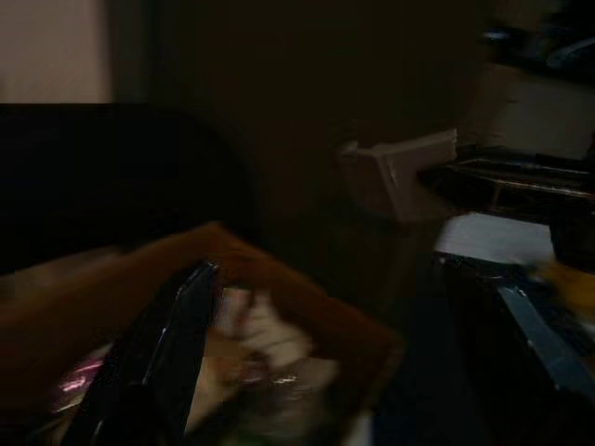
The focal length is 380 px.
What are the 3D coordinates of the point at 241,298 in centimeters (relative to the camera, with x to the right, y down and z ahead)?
(-7.7, 10.0, 49.3)

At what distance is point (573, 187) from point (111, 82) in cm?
57.7

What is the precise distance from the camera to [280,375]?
40.0cm

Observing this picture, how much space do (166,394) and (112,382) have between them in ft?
0.034

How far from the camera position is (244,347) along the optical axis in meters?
0.429

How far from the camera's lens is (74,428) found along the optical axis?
6.1cm

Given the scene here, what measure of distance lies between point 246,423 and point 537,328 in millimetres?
329

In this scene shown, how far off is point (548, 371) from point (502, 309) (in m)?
0.015

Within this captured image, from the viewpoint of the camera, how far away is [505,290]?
3.18 inches

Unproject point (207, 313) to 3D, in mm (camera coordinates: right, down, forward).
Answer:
(-24, 24, 100)

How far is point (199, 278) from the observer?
0.093m

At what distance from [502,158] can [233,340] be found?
35.7 cm

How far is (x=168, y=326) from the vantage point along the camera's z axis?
7.4cm

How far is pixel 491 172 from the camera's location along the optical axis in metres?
0.190

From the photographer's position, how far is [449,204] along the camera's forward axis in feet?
0.694

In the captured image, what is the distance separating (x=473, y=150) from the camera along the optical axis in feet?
0.672

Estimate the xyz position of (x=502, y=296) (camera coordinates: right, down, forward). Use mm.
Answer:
(42, 16, 79)

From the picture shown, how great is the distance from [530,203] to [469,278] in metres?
0.120
